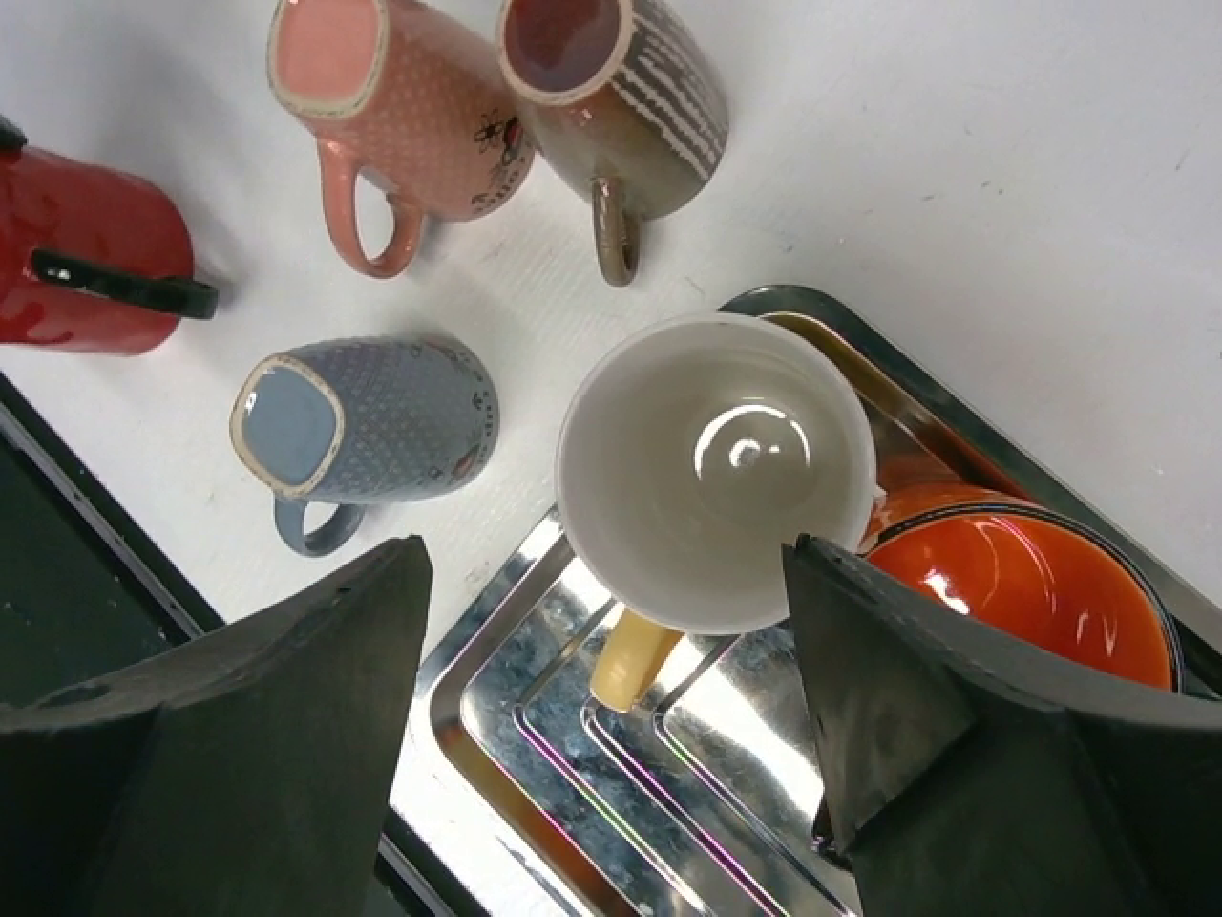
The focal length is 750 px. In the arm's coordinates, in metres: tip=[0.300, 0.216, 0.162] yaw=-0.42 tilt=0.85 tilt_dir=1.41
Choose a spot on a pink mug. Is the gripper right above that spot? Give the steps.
Pink mug: pixel (401, 94)
Spot straight below the gripper: (679, 512)
Offset right in the picture ≈ -0.087 m
Offset up in the picture ≈ 0.129 m
Picture right, in the arm's axes = (cos(yaw), sin(yaw)) = (cos(-0.42), sin(-0.42)) = (0.913, -0.408)
Picture up, in the arm's axes = (-sin(yaw), cos(yaw)) = (0.408, 0.913)
Move = offset right × picture right + offset up × picture up = -0.087 × (0.913, -0.408) + 0.129 × (0.408, 0.913) = (-0.027, 0.153) m
Goal = tip + move = (0.300, 0.216) + (-0.027, 0.153) = (0.273, 0.369) m
Distance to move = √((-0.027)² + 0.153²) = 0.155 m
Lined up (within 0.02 m)? 0.155 ≥ 0.02, so no
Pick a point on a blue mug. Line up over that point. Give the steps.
Blue mug: pixel (358, 421)
Spot straight below the gripper: (679, 512)
Offset right in the picture ≈ -0.103 m
Offset up in the picture ≈ 0.027 m
Picture right, in the arm's axes = (cos(yaw), sin(yaw)) = (cos(-0.42), sin(-0.42)) = (0.913, -0.408)
Picture up, in the arm's axes = (-sin(yaw), cos(yaw)) = (0.408, 0.913)
Move = offset right × picture right + offset up × picture up = -0.103 × (0.913, -0.408) + 0.027 × (0.408, 0.913) = (-0.083, 0.067) m
Goal = tip + move = (0.300, 0.216) + (-0.083, 0.067) = (0.217, 0.283) m
Distance to move = √((-0.083)² + 0.067²) = 0.107 m
Lined up to begin with (within 0.02 m)? 0.107 ≥ 0.02, so no
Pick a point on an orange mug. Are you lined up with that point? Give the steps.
Orange mug: pixel (1012, 564)
Spot straight below the gripper: (679, 512)
Offset right in the picture ≈ 0.101 m
Offset up in the picture ≈ -0.022 m
Picture right, in the arm's axes = (cos(yaw), sin(yaw)) = (cos(-0.42), sin(-0.42)) = (0.913, -0.408)
Picture up, in the arm's axes = (-sin(yaw), cos(yaw)) = (0.408, 0.913)
Move = offset right × picture right + offset up × picture up = 0.101 × (0.913, -0.408) + (-0.022) × (0.408, 0.913) = (0.083, -0.061) m
Goal = tip + move = (0.300, 0.216) + (0.083, -0.061) = (0.383, 0.155) m
Distance to move = √(0.083² + (-0.061)²) = 0.103 m
Lined up (within 0.02 m)? 0.103 ≥ 0.02, so no
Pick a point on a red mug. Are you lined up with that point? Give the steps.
Red mug: pixel (96, 247)
Spot straight below the gripper: (679, 512)
Offset right in the picture ≈ -0.254 m
Offset up in the picture ≈ 0.100 m
Picture right, in the arm's axes = (cos(yaw), sin(yaw)) = (cos(-0.42), sin(-0.42)) = (0.913, -0.408)
Picture up, in the arm's axes = (-sin(yaw), cos(yaw)) = (0.408, 0.913)
Move = offset right × picture right + offset up × picture up = -0.254 × (0.913, -0.408) + 0.100 × (0.408, 0.913) = (-0.191, 0.195) m
Goal = tip + move = (0.300, 0.216) + (-0.191, 0.195) = (0.109, 0.411) m
Distance to move = √((-0.191)² + 0.195²) = 0.273 m
Lined up (within 0.02 m)? 0.273 ≥ 0.02, so no
